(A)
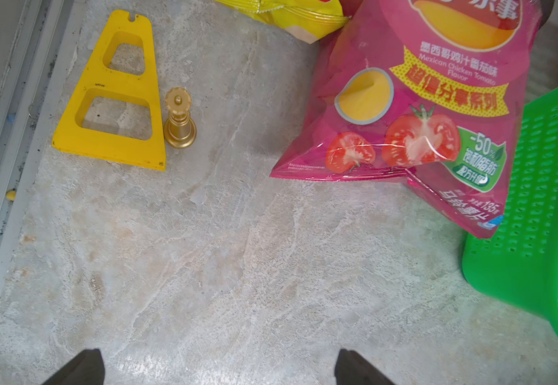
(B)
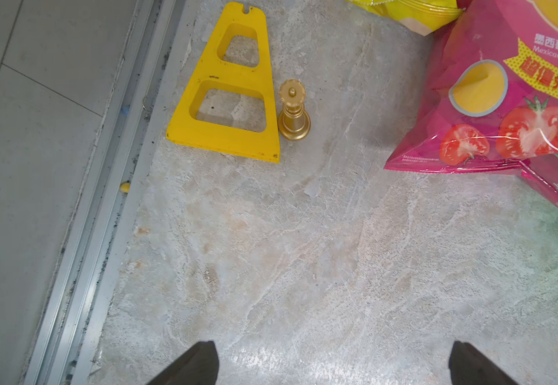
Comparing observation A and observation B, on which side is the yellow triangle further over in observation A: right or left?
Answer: left
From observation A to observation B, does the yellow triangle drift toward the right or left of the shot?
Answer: right
